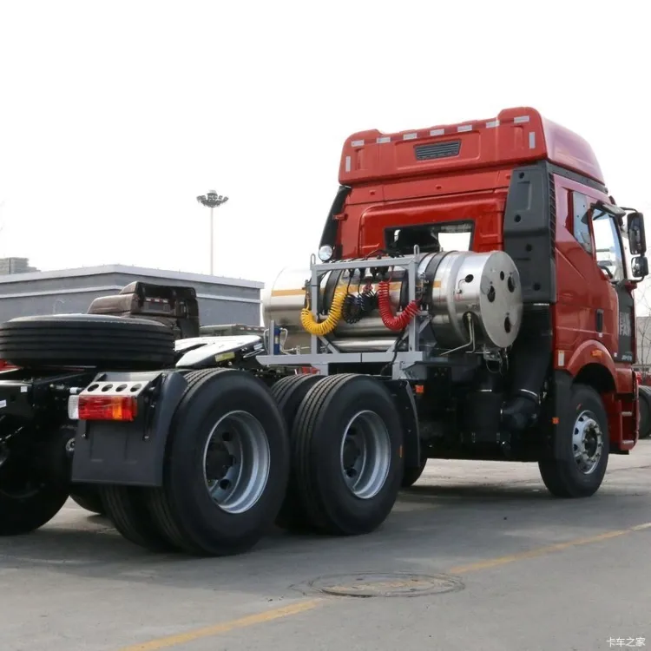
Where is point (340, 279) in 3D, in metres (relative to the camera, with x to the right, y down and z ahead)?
(0.14, -0.44, 10.76)

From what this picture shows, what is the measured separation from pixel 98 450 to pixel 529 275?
5083 millimetres

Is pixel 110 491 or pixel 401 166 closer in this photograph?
pixel 110 491

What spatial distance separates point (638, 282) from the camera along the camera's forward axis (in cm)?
1259

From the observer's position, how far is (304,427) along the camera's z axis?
8.47 metres

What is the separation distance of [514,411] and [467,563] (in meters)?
3.69

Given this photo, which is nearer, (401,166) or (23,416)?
(23,416)

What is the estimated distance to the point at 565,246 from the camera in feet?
36.5

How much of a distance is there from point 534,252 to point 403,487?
3.38m

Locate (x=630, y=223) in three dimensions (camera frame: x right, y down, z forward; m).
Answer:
(3.26, -1.09, 12.23)

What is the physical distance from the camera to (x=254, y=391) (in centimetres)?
786

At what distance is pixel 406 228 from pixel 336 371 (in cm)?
197

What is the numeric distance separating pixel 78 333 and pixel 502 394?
4570 millimetres

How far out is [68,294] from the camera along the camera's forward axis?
34.8 m

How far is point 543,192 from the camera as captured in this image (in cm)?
1098

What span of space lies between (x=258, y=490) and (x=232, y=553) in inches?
19.2

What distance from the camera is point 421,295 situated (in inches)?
397

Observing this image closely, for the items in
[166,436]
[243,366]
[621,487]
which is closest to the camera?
[166,436]

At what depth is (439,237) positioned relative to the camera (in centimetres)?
1176

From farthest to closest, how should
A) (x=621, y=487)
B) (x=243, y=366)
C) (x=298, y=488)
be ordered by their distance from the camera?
(x=621, y=487) > (x=243, y=366) > (x=298, y=488)

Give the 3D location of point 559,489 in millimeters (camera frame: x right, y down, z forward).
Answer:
(2307, 1622, 11266)

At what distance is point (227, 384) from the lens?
301 inches

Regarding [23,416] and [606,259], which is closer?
[23,416]
